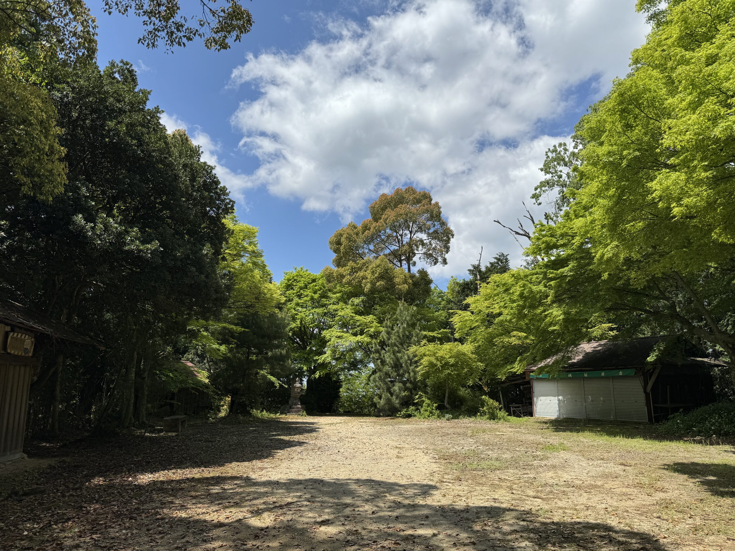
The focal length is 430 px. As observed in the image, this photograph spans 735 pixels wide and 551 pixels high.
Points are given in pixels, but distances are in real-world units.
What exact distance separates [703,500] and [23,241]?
13.2m

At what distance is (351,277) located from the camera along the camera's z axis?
28.4 metres

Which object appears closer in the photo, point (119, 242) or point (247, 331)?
point (119, 242)

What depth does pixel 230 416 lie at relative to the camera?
20562 millimetres

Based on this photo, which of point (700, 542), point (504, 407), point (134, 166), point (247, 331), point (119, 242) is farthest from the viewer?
point (504, 407)

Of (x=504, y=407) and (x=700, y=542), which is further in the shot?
(x=504, y=407)

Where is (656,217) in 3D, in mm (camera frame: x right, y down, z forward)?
(4866, -979, 7238)

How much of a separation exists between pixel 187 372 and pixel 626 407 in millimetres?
19256

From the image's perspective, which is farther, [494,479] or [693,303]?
[693,303]

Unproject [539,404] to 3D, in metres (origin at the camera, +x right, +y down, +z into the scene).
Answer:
(9.20, 6.90, 22.94)

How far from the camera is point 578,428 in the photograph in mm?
16594

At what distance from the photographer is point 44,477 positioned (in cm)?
746

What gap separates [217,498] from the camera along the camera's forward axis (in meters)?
6.07

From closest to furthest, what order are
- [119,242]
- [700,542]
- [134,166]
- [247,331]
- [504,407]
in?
[700,542] < [119,242] < [134,166] < [247,331] < [504,407]

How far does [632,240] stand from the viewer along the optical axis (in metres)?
7.53

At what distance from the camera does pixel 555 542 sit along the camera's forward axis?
165 inches

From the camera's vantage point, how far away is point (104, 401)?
12609 millimetres

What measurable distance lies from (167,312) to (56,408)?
11.9ft

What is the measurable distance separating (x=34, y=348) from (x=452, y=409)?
18311 mm

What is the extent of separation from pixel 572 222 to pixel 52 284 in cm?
1377

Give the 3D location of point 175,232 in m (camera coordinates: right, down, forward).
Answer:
(-4.90, -1.09, 10.97)

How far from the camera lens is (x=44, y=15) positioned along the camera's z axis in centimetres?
693

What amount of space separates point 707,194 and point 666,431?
485 inches
